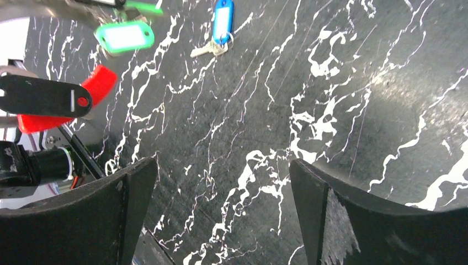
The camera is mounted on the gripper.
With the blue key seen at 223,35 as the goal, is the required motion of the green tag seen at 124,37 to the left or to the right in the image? right
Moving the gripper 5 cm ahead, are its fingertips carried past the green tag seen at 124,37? no
